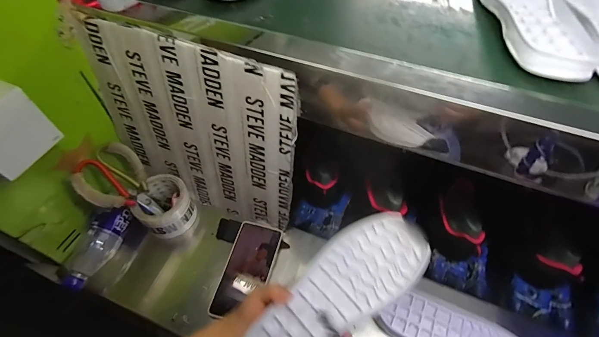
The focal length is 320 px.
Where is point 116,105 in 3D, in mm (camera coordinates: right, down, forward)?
(-308, -105, 542)

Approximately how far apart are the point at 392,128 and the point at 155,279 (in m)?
0.657

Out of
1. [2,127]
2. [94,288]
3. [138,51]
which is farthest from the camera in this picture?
[94,288]

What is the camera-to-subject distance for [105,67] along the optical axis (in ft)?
1.631

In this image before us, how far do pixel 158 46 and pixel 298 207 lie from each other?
1.294ft

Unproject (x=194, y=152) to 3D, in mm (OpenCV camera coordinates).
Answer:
(-177, -27, 543)

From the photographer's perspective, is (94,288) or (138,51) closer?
(138,51)

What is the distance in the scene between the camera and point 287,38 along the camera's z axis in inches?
15.12

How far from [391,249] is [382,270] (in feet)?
0.091

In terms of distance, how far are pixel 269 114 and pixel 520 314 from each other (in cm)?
55.7

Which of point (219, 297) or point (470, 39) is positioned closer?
point (470, 39)

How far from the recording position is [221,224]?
2.004 ft

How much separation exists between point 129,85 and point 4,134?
0.549ft

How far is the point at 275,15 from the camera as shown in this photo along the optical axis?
439 millimetres

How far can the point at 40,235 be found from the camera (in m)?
0.518

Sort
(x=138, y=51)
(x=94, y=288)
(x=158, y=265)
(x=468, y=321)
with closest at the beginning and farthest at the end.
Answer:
(x=138, y=51)
(x=468, y=321)
(x=94, y=288)
(x=158, y=265)

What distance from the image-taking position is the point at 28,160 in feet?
1.385

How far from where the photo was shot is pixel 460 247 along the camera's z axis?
23.56 inches

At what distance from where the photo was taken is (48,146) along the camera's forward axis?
1.429ft

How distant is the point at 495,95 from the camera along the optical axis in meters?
0.321

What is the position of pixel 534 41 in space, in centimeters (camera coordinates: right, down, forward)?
(27.6, -14.9, 37.9)

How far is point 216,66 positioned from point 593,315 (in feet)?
2.406
